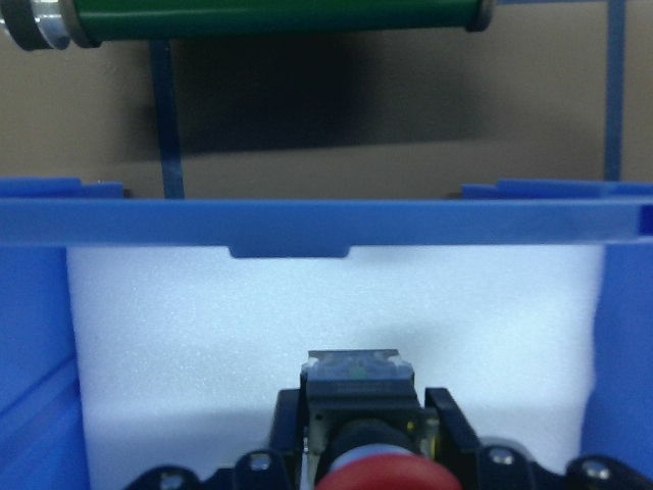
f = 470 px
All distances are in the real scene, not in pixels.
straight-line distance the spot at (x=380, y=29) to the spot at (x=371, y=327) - 5.8 inches
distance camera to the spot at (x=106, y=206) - 4.4 inches
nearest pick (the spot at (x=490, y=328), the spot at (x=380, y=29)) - The spot at (x=380, y=29)
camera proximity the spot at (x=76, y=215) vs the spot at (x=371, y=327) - The spot at (x=76, y=215)
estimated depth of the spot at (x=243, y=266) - 9.7 inches
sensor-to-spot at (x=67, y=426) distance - 9.3 inches
